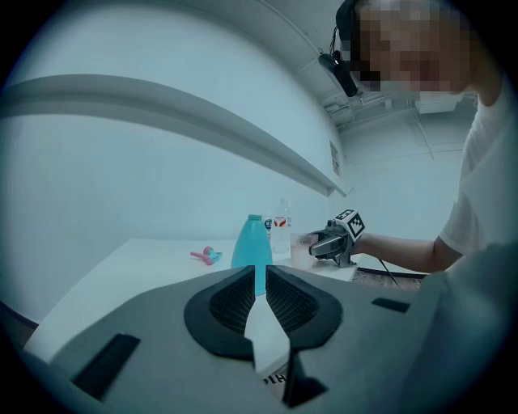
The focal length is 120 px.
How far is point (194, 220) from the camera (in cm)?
59.9
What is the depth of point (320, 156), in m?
1.292
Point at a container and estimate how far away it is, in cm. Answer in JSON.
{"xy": [252, 240], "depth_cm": 20.9}
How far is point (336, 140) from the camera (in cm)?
188.1
